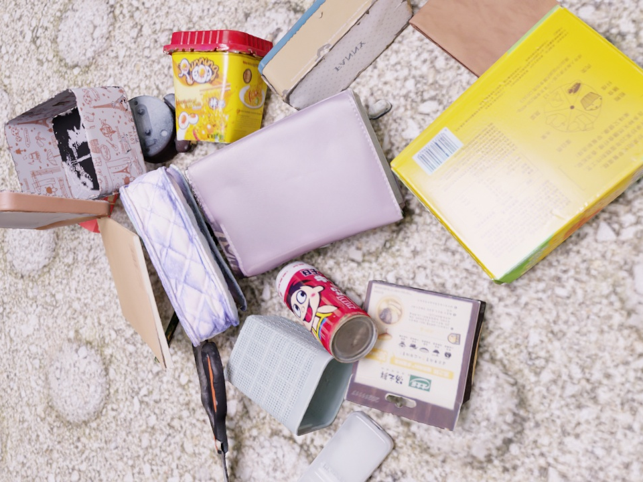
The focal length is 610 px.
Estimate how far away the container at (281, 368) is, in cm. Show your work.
Edge pixels: (239, 333), (338, 410)
True size ≈ 13.7 cm
Size in the image = √((338 − 239)² + (410 − 333)²) = 125 px
Distance from the camera = focal length × true size ÷ size in the image = 610 × 13.7 ÷ 125 = 66.9 cm
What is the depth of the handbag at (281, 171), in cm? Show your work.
Edge pixels: (208, 223), (381, 147)
True size ≈ 20.4 cm
Size in the image = √((381 − 208)² + (223 − 147)²) = 189 px
Distance from the camera = focal length × true size ÷ size in the image = 610 × 20.4 ÷ 189 = 65.8 cm
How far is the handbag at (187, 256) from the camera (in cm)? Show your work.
Edge pixels: (143, 174), (223, 332)
True size ≈ 19.7 cm
Size in the image = √((223 − 143)² + (332 − 174)²) = 177 px
Distance from the camera = focal length × true size ÷ size in the image = 610 × 19.7 ÷ 177 = 67.9 cm
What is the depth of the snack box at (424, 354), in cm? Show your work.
Edge pixels: (431, 291), (406, 418)
True size ≈ 13.1 cm
Size in the image = √((431 − 406)² + (418 − 291)²) = 129 px
Distance from the camera = focal length × true size ÷ size in the image = 610 × 13.1 ÷ 129 = 61.9 cm
